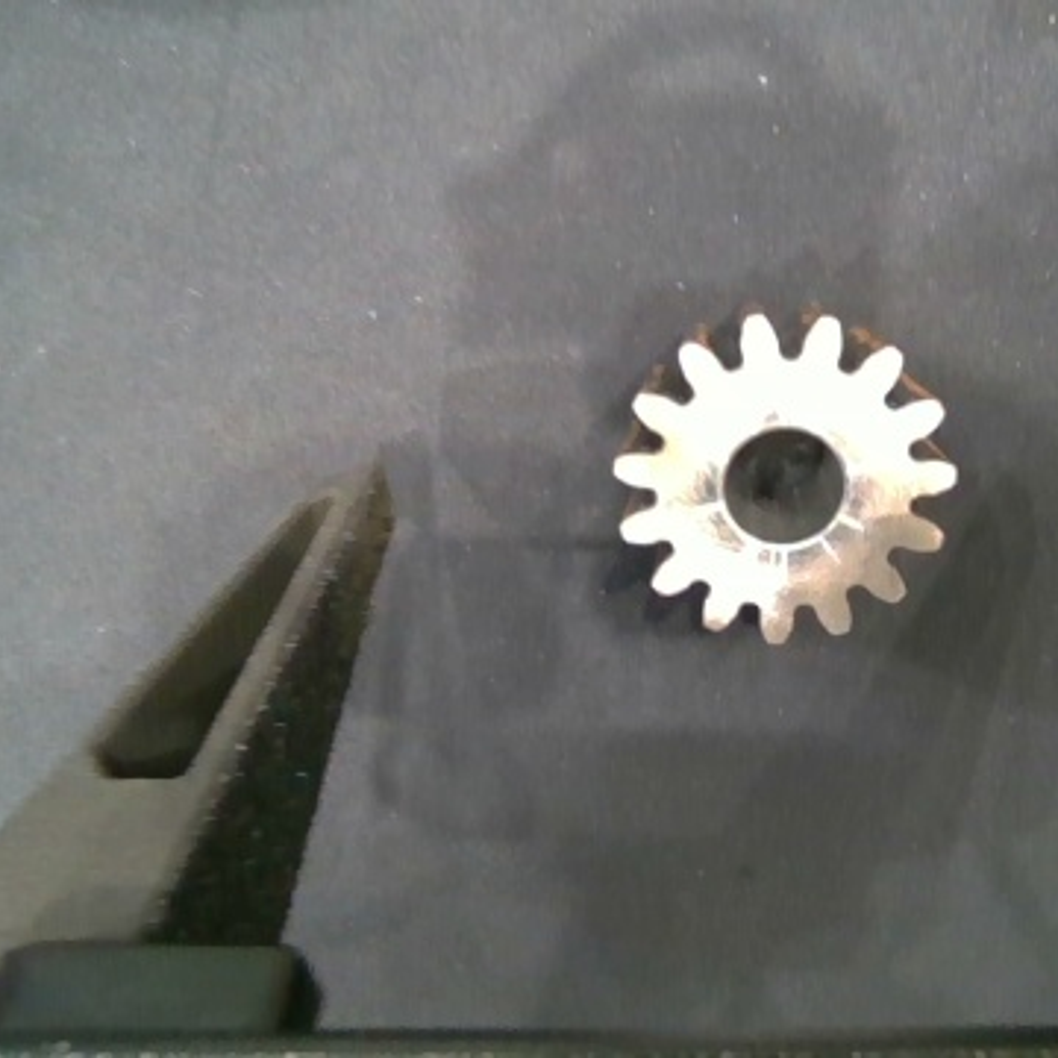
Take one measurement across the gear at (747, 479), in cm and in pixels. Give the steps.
Actual size ≈ 4.2 cm
Opposite edges: (618, 479), (956, 479)
Size in the image = 956 - 618 = 338 px
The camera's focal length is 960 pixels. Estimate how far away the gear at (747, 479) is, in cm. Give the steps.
Depth = focal length × actual size / size in the image = 960 × 4.2 / 338 = 11.9 cm
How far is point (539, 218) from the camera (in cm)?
13.3
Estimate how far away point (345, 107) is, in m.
0.13
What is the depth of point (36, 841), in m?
0.07
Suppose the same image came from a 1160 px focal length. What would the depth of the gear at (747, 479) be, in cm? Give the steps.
Depth = focal length × actual size / size in the image = 1160 × 4.2 / 338 = 14.4 cm
